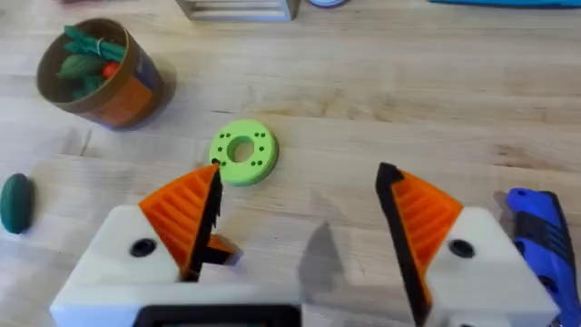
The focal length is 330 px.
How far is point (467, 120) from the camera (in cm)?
39.8
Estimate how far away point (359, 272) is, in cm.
36.3
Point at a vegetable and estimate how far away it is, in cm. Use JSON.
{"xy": [14, 202], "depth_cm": 46.7}
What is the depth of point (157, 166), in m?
0.467
